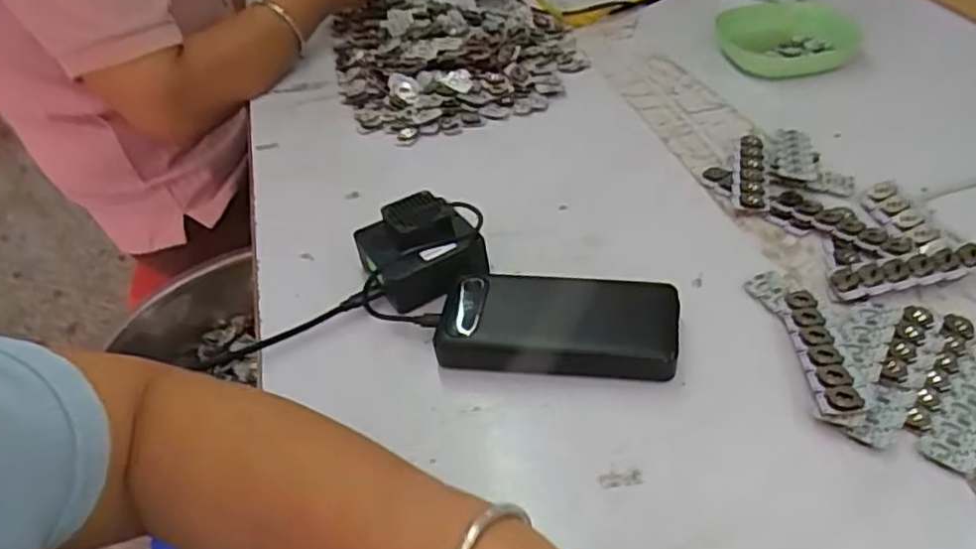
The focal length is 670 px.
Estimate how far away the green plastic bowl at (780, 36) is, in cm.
74.3
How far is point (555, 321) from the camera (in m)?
0.437
